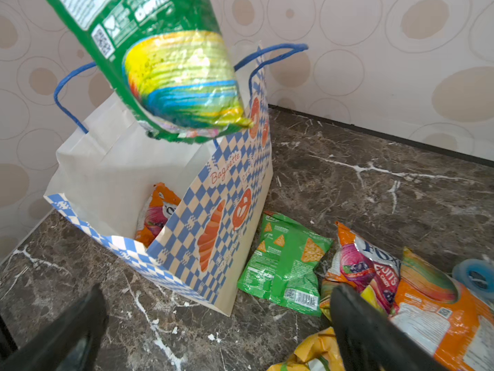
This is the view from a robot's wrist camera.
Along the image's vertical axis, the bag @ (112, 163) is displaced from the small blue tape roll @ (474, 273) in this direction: up.
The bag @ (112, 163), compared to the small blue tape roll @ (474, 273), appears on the left side in the image.
